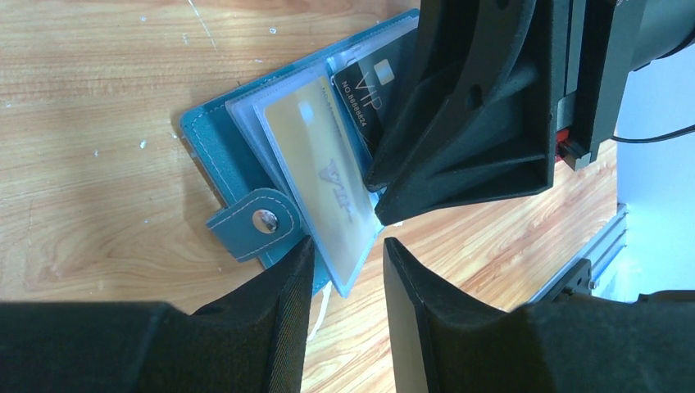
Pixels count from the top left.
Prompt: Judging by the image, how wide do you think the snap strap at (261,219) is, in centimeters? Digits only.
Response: 3.4

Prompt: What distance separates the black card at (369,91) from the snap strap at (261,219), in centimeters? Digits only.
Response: 8.8

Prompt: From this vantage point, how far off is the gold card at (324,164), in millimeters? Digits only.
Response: 159

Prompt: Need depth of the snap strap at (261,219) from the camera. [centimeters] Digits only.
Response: 14.0

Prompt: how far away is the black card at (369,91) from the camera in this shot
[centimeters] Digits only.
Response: 18.2

